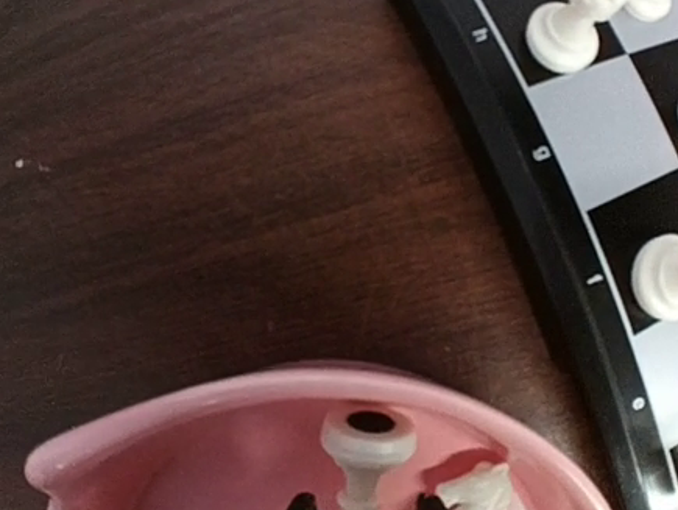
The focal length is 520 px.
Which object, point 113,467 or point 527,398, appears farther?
point 527,398

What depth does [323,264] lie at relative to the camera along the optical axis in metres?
0.126

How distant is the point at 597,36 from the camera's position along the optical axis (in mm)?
113

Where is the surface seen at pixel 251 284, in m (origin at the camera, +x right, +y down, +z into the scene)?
(-0.021, 0.007, 0.126)

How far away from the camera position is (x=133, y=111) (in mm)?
130

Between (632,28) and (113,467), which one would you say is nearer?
(113,467)

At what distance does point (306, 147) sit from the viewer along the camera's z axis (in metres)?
0.129

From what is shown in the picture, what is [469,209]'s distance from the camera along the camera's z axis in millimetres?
127

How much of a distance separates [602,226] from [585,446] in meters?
0.059

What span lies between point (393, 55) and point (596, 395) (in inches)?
3.89

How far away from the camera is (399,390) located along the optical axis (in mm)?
86

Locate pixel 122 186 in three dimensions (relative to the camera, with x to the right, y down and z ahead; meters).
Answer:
(-0.057, -0.018, 0.129)

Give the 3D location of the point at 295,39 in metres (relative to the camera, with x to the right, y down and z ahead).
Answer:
(-0.012, -0.057, 0.131)

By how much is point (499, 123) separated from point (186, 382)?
9.8 cm

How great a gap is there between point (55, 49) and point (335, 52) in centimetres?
8.4

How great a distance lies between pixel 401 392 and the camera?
0.086 metres

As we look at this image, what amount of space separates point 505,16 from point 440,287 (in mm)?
69

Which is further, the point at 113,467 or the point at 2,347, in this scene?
the point at 2,347

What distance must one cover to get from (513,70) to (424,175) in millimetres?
34

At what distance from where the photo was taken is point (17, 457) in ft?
0.407

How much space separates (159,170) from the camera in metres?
0.129
